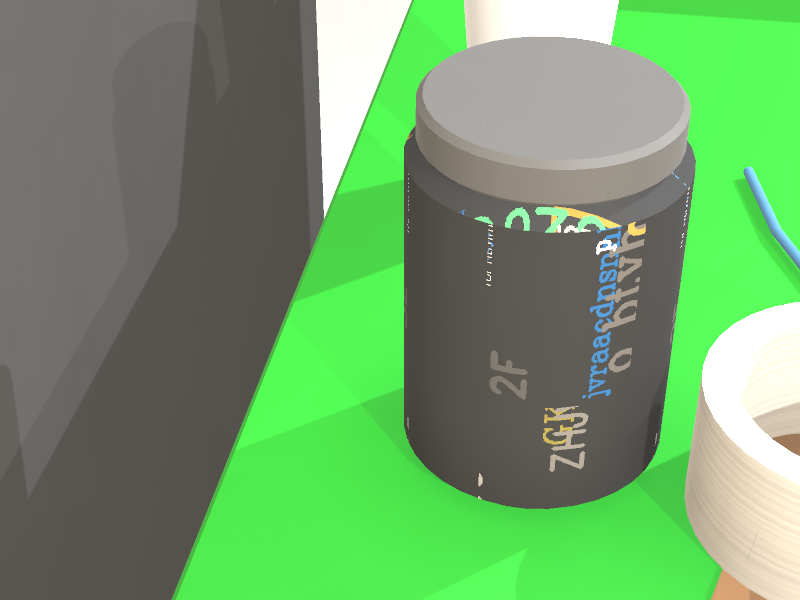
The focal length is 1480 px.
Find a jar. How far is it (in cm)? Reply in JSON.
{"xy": [542, 267], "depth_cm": 41.4}
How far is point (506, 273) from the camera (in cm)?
41.8
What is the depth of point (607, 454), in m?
0.461
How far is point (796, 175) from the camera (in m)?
0.644
